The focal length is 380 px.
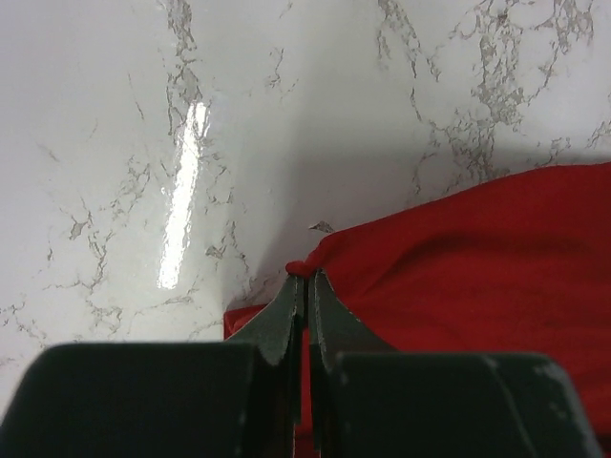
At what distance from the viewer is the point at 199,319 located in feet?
0.73

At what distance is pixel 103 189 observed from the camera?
0.19 m

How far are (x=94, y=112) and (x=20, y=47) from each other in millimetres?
38

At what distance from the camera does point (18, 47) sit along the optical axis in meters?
0.17

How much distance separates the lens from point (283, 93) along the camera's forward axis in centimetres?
18.5

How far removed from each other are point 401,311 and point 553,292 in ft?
0.32

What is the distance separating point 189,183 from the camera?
195 millimetres

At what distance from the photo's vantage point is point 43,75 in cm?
17.1

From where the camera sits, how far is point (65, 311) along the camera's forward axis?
0.21 m

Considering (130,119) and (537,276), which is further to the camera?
(537,276)

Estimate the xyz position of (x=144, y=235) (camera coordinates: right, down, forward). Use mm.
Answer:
(-90, 3, 202)

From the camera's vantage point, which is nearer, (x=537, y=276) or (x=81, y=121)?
(x=81, y=121)

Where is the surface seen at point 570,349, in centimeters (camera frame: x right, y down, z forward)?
(17.8, 8.2, 25.3)

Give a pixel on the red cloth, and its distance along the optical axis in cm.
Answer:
(477, 267), 22.1 cm

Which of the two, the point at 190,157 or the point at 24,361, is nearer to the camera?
the point at 190,157

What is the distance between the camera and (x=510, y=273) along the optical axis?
22.5 centimetres

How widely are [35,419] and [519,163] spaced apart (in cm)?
23.6

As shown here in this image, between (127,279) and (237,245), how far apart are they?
65mm
